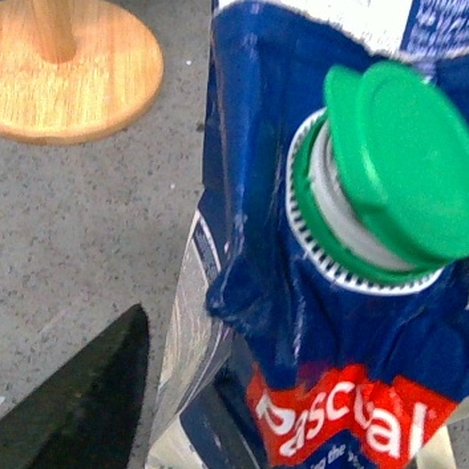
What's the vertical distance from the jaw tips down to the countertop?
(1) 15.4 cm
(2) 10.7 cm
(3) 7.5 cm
1
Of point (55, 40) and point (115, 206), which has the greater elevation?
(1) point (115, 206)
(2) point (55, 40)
2
